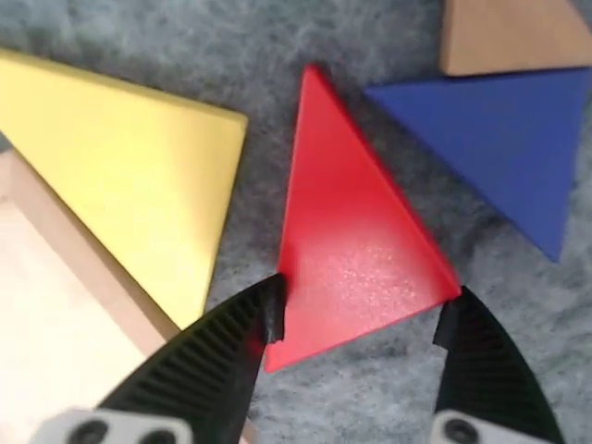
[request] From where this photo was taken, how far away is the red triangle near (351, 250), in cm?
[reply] It's roughly 10.7 centimeters from the lens.
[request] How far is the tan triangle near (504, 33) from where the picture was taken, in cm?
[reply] About 8.6 centimeters from the camera.
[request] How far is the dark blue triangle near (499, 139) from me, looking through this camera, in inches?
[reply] The depth is 3.7 inches.
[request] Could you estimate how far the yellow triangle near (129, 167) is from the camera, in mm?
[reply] Looks like 104 millimeters.
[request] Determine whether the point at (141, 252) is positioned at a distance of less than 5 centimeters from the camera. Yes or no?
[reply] No
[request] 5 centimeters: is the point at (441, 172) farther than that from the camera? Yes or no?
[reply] Yes
